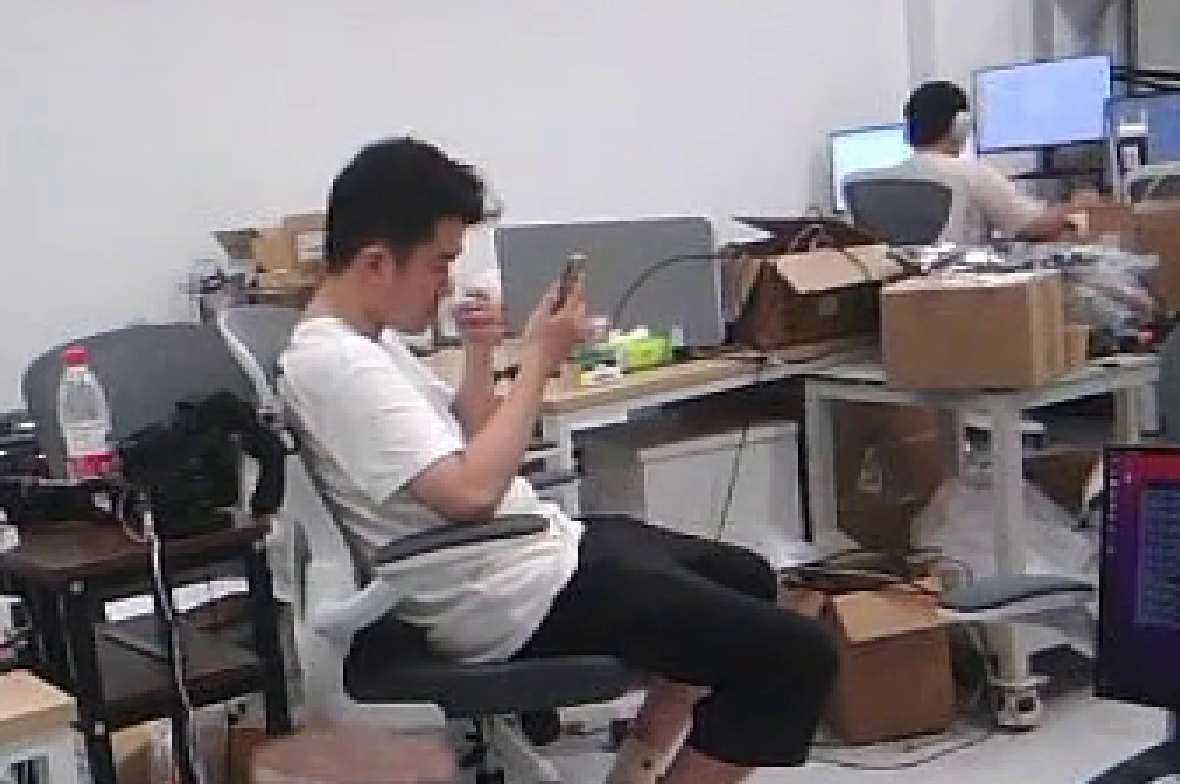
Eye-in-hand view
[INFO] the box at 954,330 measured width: 20.1 cm.
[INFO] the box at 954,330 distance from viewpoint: 316.5 cm.
